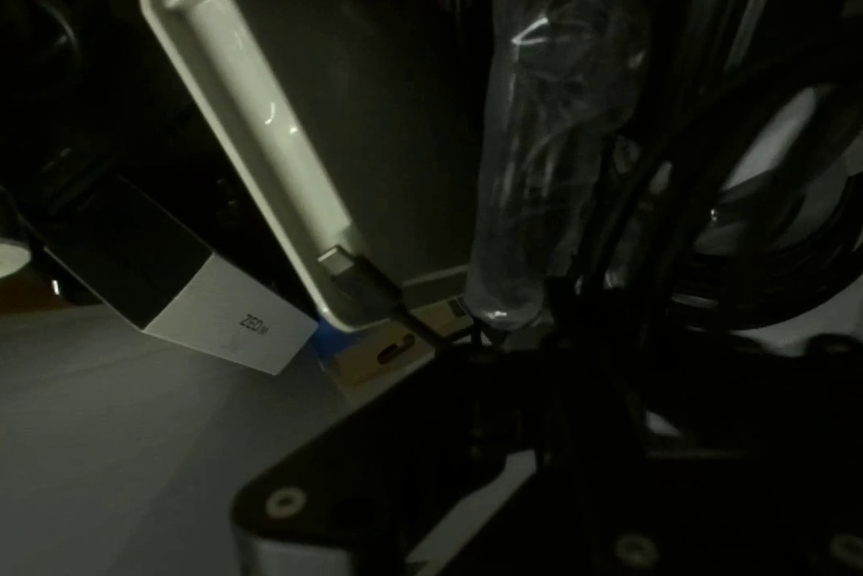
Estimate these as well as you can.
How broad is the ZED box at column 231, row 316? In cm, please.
~4.5 cm.

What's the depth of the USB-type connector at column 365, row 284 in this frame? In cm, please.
~16.7 cm.

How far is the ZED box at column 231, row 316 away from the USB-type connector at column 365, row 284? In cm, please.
~16.7 cm.

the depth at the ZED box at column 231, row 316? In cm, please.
~30.3 cm.

